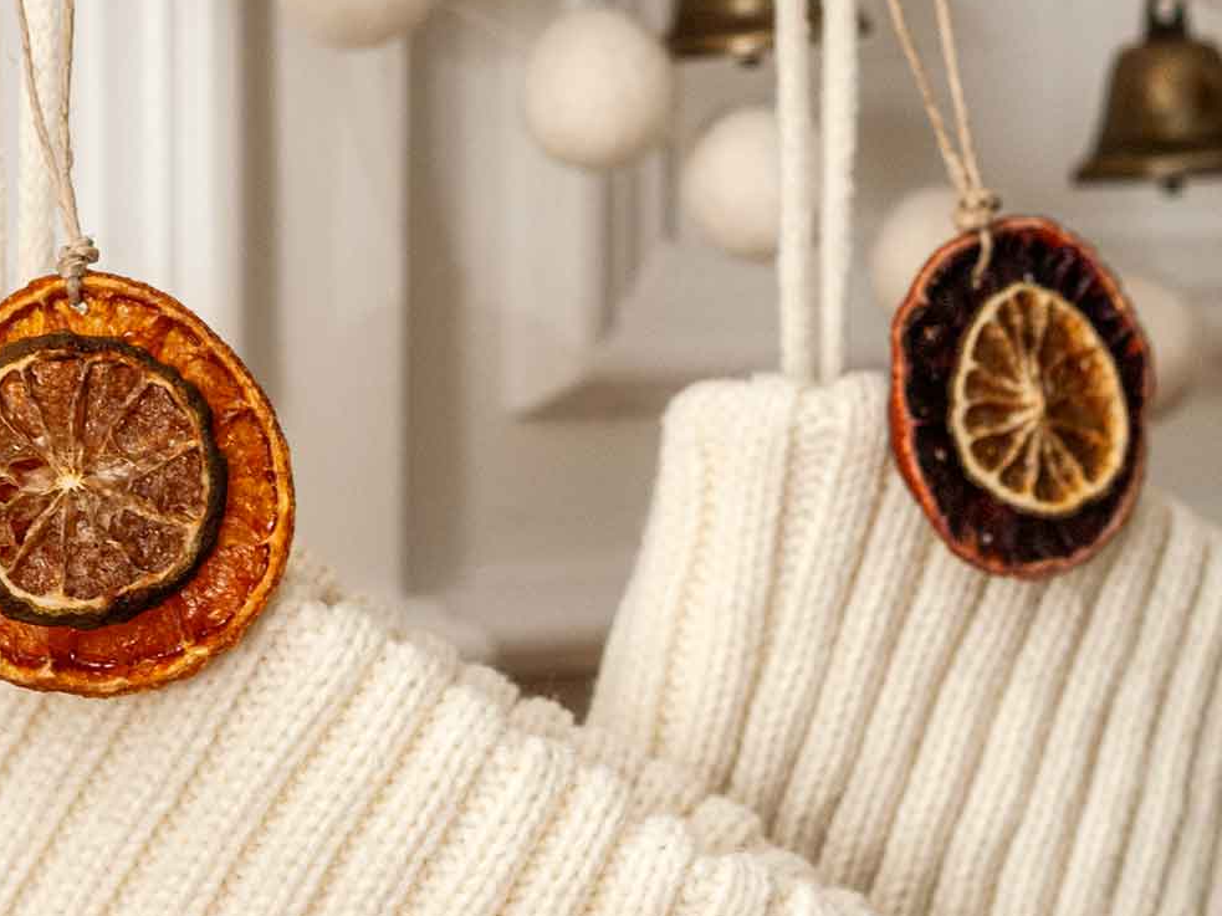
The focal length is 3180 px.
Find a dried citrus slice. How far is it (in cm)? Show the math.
Position in the image: (87, 491)
Edges: (16, 682), (163, 295)
Size in pixels = sqrt((163 - 16)^2 + (682 - 295)^2) = 414 px
True size ≈ 6.4 cm
Distance from the camera = focal length * true size / size in pixels = 3180 * 6.4 / 414 = 49.2 cm
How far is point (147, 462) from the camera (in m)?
0.491
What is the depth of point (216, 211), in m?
0.637
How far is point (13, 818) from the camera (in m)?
0.508
